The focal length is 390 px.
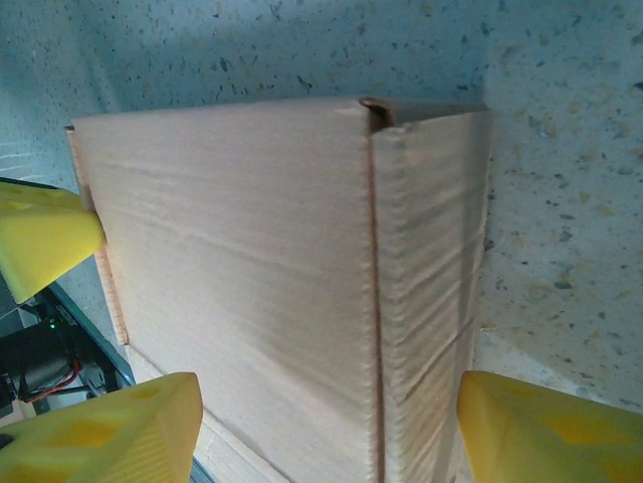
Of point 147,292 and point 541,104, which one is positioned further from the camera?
point 147,292

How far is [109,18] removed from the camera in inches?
7.31

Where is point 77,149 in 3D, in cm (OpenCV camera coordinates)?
(-9.7, -3.8, 15.5)

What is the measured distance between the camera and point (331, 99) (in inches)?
2.70

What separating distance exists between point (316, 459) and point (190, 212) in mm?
75

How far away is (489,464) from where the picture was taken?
0.077 meters

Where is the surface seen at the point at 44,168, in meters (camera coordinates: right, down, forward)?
(-0.234, -0.065, 0.328)

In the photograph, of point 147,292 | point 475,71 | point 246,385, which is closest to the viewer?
point 475,71

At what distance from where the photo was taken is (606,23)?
7.1cm

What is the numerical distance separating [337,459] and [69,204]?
0.150 metres

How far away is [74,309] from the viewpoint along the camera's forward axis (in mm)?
403

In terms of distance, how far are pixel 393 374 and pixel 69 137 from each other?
0.503 ft

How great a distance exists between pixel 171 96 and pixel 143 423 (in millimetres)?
146

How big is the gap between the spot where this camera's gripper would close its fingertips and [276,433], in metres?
0.033

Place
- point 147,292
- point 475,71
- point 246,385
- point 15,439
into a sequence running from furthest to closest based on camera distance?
point 147,292 → point 246,385 → point 475,71 → point 15,439

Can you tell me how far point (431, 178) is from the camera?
0.236ft

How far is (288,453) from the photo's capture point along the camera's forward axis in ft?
0.371

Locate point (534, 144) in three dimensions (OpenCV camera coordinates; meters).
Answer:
(0.046, -0.022, 0.085)

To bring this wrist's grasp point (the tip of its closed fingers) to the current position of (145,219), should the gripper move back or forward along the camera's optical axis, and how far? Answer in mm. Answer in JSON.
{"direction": "forward", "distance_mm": 39}

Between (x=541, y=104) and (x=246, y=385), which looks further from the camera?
(x=246, y=385)

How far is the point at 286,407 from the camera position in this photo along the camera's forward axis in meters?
0.106

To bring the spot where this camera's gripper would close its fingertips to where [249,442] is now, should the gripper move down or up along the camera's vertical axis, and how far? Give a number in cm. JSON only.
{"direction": "down", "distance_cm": 3.0}

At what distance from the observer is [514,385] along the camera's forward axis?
0.080 m

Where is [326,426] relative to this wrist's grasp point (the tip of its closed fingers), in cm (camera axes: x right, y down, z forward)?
(-0.1, 1.0, 0.3)

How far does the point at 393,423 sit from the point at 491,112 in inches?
2.80

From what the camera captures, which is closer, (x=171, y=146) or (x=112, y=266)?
(x=171, y=146)
